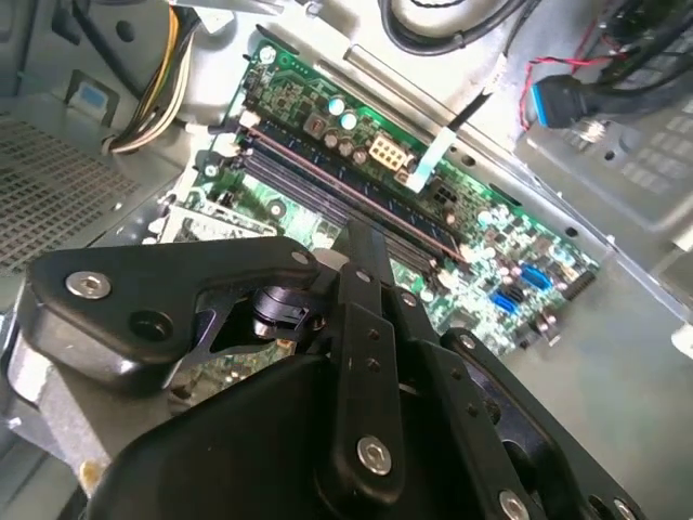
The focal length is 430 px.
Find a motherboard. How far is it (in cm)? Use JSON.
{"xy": [316, 163], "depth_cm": 22.0}
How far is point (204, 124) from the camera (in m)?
0.247
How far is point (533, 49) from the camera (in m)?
0.225
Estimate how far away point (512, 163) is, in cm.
25.6
